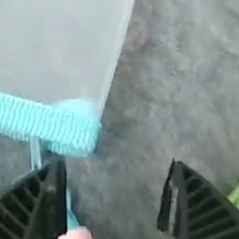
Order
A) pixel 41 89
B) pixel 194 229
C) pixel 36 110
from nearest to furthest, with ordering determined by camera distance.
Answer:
pixel 194 229, pixel 36 110, pixel 41 89

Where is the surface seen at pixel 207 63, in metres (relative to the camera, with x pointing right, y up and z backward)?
(0.035, 0.023, -0.197)

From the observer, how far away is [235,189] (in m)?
0.19

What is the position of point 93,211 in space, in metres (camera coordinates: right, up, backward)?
(-0.010, -0.033, -0.179)

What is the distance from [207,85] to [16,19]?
7.9 cm

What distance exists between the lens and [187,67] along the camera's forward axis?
0.20 metres

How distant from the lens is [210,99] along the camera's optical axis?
0.20m

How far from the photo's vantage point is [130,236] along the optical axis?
18.1cm

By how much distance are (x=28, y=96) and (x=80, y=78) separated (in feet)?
0.07

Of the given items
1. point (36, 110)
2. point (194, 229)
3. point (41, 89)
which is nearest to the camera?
point (194, 229)

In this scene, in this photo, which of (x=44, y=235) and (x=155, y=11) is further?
(x=155, y=11)

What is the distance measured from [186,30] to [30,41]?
0.06 m

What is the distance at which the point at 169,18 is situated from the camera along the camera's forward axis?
0.20 meters

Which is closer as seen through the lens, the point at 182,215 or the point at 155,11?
the point at 182,215

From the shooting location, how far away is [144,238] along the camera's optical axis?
18.2cm

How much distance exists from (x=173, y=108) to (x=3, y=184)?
0.232 feet

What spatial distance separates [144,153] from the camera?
0.612 feet

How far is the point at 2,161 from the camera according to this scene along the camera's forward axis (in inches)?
6.88

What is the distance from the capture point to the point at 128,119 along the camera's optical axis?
187 millimetres

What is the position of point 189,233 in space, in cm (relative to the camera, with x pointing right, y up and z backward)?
(1.4, -2.4, -10.5)

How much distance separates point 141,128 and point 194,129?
0.069ft

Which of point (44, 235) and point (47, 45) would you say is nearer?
point (44, 235)

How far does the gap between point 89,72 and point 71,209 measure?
5.2cm
